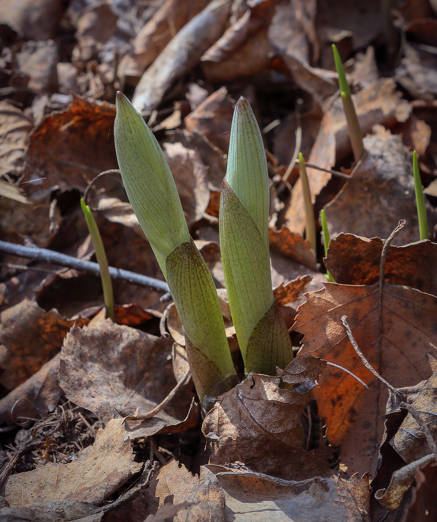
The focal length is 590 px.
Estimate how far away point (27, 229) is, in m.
0.262
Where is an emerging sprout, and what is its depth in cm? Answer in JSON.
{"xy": [173, 247], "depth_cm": 16.5}
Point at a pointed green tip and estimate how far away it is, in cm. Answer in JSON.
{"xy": [340, 72], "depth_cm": 21.2}
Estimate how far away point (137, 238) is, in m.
0.252
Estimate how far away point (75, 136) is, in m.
0.265
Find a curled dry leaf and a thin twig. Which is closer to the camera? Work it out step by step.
Curled dry leaf: at (339, 139), depth ≈ 26.2 cm
Thin twig: at (364, 359), depth ≈ 16.8 cm
Depths: 16.8 < 26.2
Closer to the camera: thin twig
